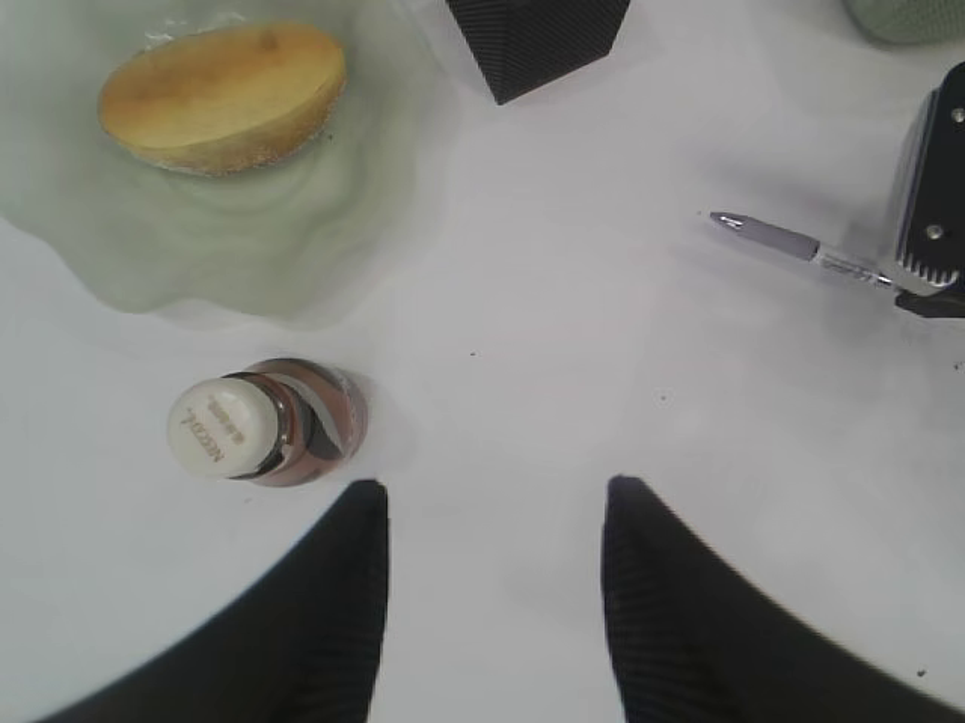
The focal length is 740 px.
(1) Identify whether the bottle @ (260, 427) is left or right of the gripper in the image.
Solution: left
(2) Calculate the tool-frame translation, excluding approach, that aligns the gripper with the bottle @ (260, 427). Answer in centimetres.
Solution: 7.6 centimeters to the left and 4.2 centimeters down
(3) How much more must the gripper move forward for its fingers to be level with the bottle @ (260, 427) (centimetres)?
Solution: about 11.5 centimeters
